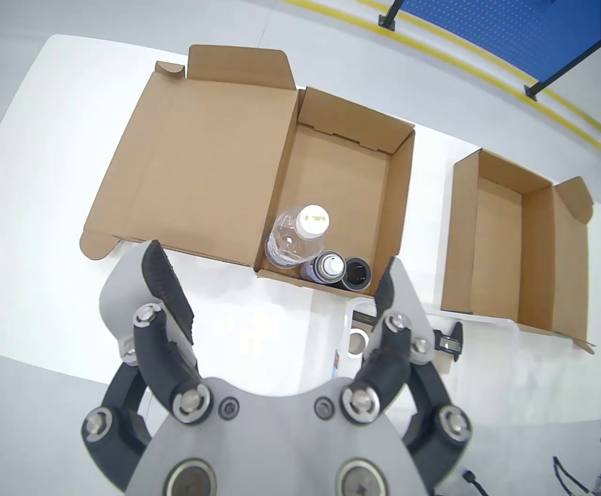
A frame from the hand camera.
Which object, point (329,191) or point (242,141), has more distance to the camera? Point (329,191).
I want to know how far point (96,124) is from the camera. 375 mm.
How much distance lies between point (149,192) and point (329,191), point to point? 305 mm.
